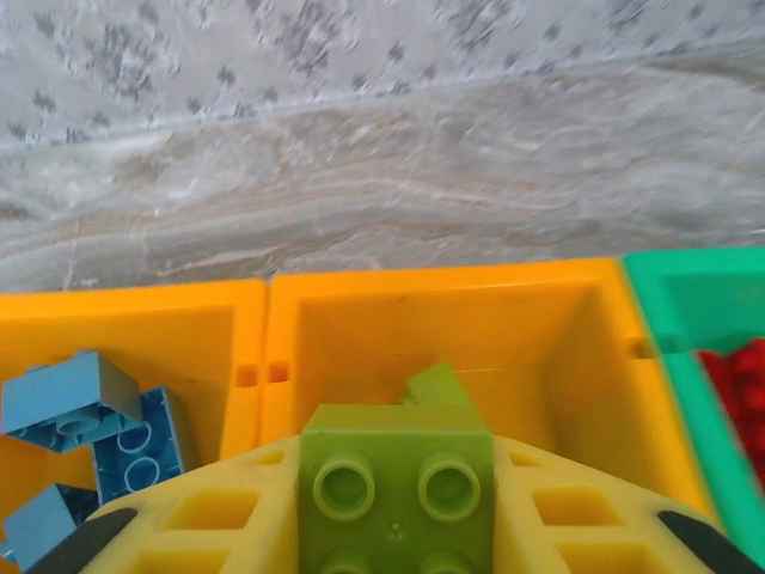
Prompt: Hit the blue brick at (73, 403) from its left side, as seen in the image: would it move toward the picture's middle?
Response: yes

Prompt: Would the left arm have the shorter reach to the blue brick at (73, 403), if arms stood at the photo's left and right edges?
Response: yes

Prompt: Would the blue brick at (73, 403) need a longer hook than the small green brick at (397, 487) to pull it in to the camera?
Response: yes

